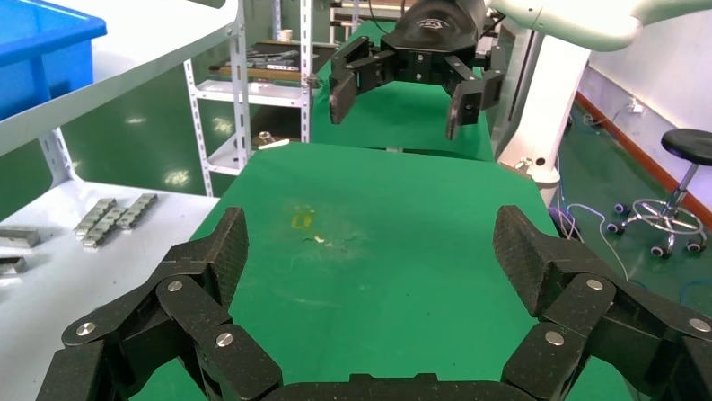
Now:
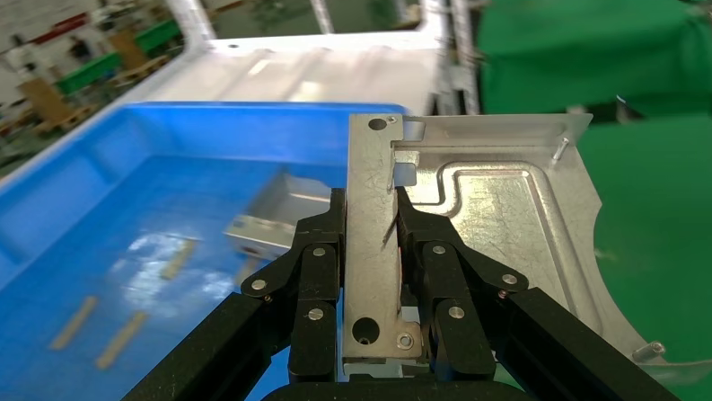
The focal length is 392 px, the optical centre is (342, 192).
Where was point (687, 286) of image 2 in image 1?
[347, 269]
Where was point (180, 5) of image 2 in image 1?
out of view
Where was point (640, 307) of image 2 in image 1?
[306, 282]
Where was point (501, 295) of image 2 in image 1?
on the gripper
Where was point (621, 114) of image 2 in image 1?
hidden
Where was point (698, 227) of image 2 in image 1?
[376, 228]
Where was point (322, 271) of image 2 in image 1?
on the gripper
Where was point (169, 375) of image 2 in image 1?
on the gripper
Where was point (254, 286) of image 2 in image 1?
on the gripper
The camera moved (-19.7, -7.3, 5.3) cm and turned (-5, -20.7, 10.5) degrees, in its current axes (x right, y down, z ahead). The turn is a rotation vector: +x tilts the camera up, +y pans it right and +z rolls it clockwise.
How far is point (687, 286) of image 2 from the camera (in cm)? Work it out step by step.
In image 1: (347, 269)
Lens distortion: small
Corrected for the turn = (347, 269) rotated by (5, 20.7, -10.5) degrees = (506, 222)
Disparity in x = 506 - 687 = -181 px
Pixels from centre = 506 - 342 = 164 px
Depth = (focal length * move right - pixels from centre * move ahead) / disparity = (392 * (-19.7) - 164 * 5.3) / (-181) = (-7722.4 - 869.2) / (-181) = -8591.6 / (-181) = 47.5 cm
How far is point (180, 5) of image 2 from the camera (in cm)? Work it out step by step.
In image 1: out of view, so can't triangulate
Estimated depth ≈ 85.8 cm
